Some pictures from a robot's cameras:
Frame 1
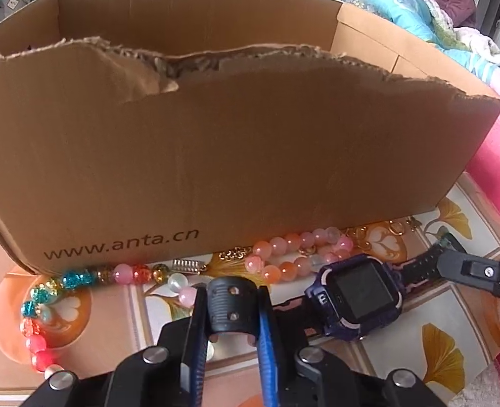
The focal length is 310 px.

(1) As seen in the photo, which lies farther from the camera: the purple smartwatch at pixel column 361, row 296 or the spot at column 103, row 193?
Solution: The purple smartwatch at pixel column 361, row 296.
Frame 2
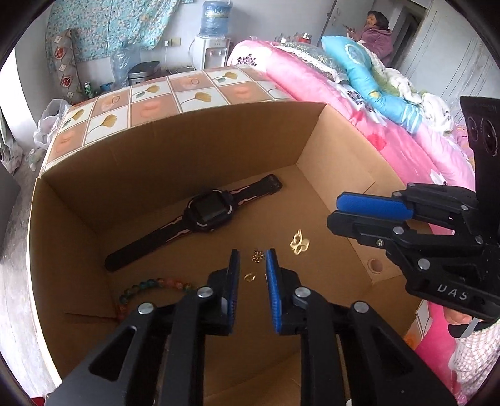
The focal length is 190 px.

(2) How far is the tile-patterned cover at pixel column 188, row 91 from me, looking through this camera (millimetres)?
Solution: Roughly 354 millimetres.
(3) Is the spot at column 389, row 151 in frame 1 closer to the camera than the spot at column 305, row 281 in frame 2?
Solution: Yep.
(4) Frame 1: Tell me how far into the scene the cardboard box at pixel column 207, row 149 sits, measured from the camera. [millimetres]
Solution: Roughly 106 millimetres.
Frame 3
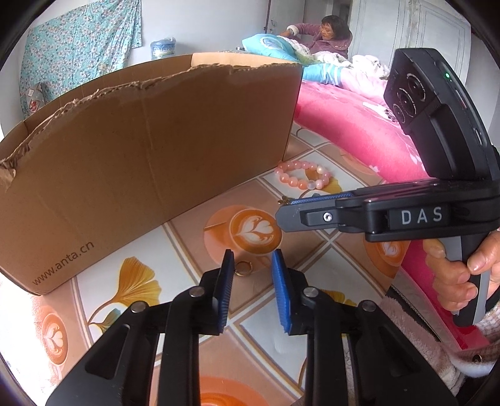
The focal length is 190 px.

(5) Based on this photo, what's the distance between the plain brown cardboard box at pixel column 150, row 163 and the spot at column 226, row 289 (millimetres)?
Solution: Roughly 85 millimetres.
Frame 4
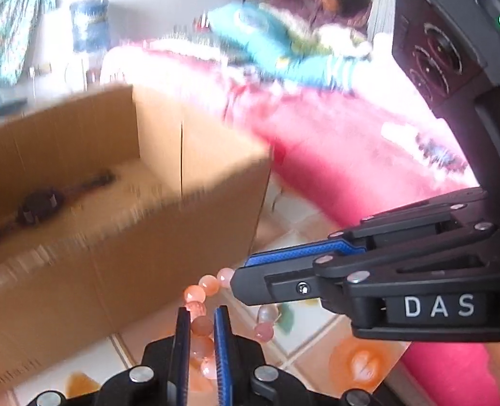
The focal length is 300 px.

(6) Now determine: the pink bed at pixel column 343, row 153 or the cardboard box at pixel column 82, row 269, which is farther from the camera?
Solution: The pink bed.
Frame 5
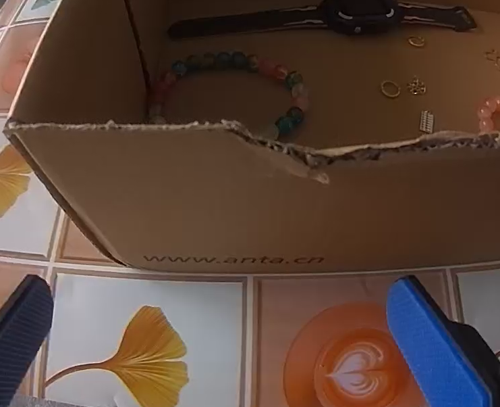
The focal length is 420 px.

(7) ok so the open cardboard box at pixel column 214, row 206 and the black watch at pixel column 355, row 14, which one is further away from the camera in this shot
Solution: The black watch.
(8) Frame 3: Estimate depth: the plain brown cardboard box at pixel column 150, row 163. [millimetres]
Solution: Roughly 103 millimetres.
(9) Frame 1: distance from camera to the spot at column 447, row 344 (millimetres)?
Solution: Roughly 143 millimetres.
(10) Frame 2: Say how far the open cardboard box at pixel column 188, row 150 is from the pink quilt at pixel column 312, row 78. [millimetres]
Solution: Roughly 453 millimetres.
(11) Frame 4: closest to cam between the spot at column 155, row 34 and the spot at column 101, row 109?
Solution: The spot at column 101, row 109.
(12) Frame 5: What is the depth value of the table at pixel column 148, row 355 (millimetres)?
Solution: Roughly 174 millimetres.
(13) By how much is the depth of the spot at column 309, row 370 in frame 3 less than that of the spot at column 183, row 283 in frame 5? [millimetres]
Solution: 149 millimetres.
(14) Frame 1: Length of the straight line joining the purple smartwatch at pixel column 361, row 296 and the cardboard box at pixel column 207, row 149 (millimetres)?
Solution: Roughly 97 millimetres.
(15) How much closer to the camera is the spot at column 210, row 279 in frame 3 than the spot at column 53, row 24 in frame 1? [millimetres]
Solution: 101 millimetres.
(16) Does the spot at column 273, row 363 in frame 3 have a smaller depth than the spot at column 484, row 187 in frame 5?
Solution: Yep.
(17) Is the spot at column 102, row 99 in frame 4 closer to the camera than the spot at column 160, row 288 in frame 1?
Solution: Nope.
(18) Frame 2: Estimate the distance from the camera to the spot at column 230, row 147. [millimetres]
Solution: Roughly 189 millimetres.
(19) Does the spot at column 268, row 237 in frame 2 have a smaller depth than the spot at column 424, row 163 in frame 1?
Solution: Nope.
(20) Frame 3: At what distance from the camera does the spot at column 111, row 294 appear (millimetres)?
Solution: Roughly 100 millimetres.
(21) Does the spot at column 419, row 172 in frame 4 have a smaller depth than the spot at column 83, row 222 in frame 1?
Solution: Nope.
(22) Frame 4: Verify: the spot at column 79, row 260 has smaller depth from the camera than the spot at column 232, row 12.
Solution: Yep.
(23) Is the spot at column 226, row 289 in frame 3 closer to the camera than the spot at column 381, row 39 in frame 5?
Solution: Yep.
